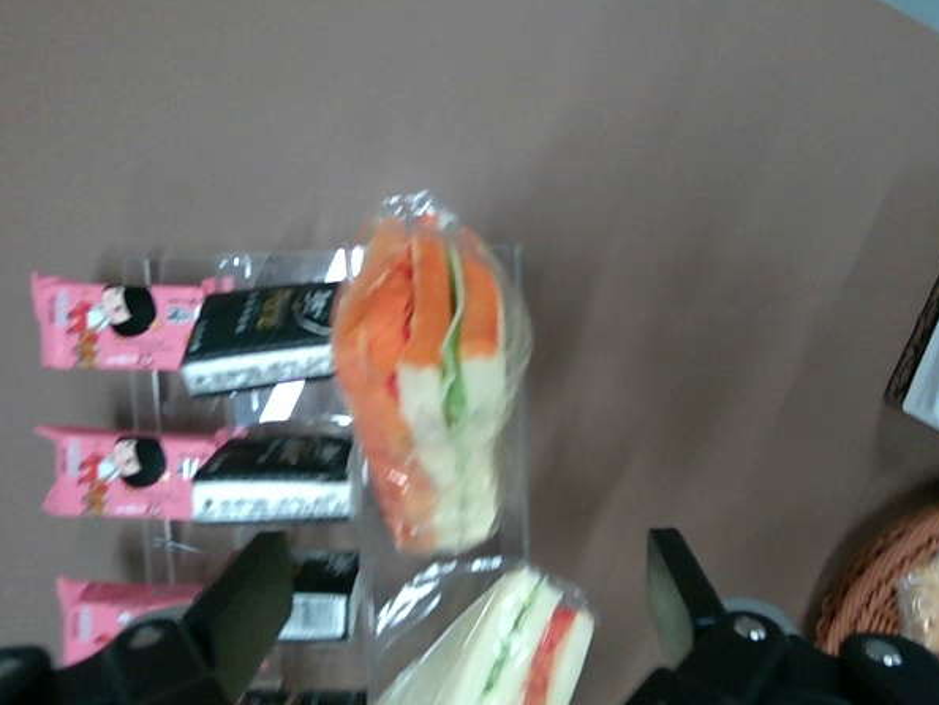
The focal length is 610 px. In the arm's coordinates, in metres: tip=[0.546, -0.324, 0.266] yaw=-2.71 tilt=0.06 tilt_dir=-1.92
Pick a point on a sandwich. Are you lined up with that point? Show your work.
Sandwich: pixel (511, 644)
Spot straight below the gripper: (479, 464)
Offset right in the picture ≈ 0.011 m
Offset up in the picture ≈ -0.093 m
Picture right, in the arm's axes = (cos(yaw), sin(yaw)) = (cos(-2.71), sin(-2.71)) = (-0.908, -0.418)
Picture up, in the arm's axes = (-sin(yaw), cos(yaw)) = (0.418, -0.908)
Move = offset right × picture right + offset up × picture up = 0.011 × (-0.908, -0.418) + (-0.093) × (0.418, -0.908) = (-0.049, 0.080) m
New position = tip + move = (0.546, -0.324) + (-0.049, 0.080) = (0.497, -0.244) m
Distance to move = √((-0.049)² + 0.080²) = 0.094 m
Lined up (within 0.02 m)? 0.094 ≥ 0.02, so no
